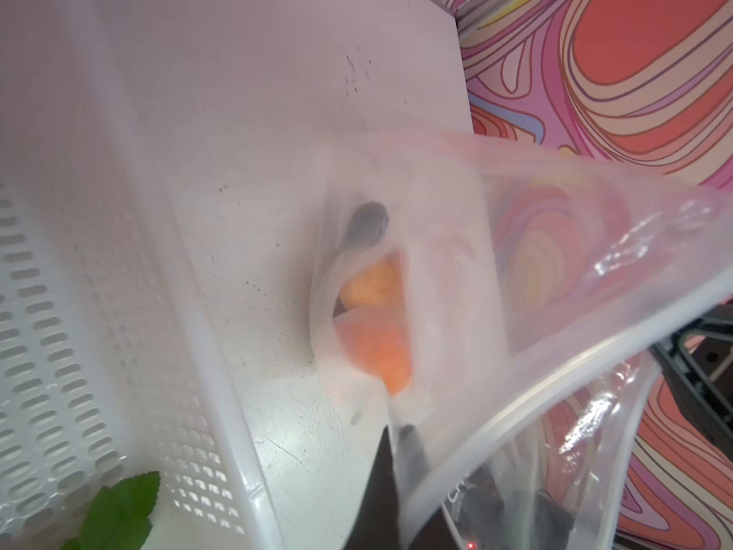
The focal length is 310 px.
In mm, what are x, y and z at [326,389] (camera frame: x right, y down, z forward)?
(-39, 109, 319)

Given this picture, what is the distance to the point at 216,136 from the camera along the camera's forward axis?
275 millimetres

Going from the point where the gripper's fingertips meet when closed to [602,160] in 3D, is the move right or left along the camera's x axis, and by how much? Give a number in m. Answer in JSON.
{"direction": "right", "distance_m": 0.395}

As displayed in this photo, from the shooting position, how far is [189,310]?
6.22 inches

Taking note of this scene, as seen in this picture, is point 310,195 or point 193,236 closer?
point 193,236

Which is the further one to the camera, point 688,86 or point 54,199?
point 688,86

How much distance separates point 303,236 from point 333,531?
28.0cm

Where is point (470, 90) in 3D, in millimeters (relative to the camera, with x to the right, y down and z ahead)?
(226, -374, 640)

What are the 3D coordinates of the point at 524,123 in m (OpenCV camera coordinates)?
(0.311, -0.279, 0.569)

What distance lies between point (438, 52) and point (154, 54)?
447mm

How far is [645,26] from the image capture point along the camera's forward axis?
418 mm

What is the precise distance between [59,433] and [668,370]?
32.4 centimetres

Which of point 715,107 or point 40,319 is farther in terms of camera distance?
point 715,107

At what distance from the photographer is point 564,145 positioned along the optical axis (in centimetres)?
52.3

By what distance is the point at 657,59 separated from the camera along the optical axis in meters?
0.413

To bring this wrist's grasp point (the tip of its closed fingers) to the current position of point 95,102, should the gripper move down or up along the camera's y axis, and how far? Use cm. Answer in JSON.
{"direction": "up", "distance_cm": 12.0}

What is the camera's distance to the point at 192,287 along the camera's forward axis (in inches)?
6.27

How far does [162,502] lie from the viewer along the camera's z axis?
22.2 cm

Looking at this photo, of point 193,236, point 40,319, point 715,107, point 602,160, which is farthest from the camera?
point 602,160

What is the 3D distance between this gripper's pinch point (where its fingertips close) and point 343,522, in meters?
0.302

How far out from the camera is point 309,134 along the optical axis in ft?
1.099

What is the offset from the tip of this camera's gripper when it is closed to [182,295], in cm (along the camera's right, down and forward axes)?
(-9.6, -4.0, 6.2)

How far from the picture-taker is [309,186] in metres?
0.331

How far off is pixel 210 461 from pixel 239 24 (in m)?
0.335

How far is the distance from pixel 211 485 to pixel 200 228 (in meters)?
0.171

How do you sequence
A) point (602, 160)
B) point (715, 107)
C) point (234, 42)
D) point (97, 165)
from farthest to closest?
point (602, 160) → point (715, 107) → point (234, 42) → point (97, 165)

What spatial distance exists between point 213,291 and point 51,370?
0.096m
